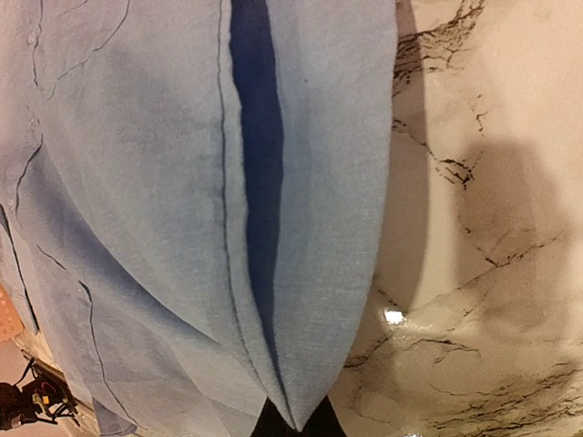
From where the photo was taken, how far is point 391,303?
0.381ft

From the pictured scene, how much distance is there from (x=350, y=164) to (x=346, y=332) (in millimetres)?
63

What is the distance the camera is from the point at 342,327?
11.2cm

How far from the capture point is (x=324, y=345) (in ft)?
0.369

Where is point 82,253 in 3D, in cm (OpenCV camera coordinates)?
(-16.8, 2.9, 20.8)

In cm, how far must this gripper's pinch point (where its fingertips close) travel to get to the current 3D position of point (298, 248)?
4.8

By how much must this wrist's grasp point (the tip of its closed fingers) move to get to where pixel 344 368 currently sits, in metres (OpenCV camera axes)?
(0.023, 0.017, 0.037)

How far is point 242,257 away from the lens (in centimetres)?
13.5

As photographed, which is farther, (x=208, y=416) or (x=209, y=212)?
(x=208, y=416)

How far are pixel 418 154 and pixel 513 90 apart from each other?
43mm

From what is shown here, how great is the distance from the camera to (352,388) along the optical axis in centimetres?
13.1

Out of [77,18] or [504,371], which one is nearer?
[504,371]

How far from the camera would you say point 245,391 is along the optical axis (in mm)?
155

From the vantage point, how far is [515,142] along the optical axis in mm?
86

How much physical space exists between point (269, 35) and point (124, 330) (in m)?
0.219

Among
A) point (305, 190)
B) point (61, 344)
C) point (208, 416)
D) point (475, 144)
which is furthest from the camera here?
point (61, 344)

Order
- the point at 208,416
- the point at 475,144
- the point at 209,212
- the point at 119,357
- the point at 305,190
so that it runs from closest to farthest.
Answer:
the point at 475,144 < the point at 305,190 < the point at 209,212 < the point at 208,416 < the point at 119,357

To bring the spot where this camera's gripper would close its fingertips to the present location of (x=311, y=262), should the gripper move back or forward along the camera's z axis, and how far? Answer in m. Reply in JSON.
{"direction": "forward", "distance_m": 0.024}

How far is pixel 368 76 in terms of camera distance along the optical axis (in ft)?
0.316

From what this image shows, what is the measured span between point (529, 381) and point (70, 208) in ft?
1.052

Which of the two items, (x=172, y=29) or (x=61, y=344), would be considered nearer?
(x=172, y=29)

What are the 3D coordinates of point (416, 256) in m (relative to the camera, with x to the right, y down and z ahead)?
(0.046, 0.015, 0.109)

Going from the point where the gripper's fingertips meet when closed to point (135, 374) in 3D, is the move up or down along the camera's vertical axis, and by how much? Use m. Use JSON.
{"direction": "down", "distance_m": 0.074}

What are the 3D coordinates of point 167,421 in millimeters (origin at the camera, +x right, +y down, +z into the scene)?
(-106, 172, 208)

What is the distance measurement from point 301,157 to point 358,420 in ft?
0.429

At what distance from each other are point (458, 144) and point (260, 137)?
75mm

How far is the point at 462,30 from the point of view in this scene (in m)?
0.085
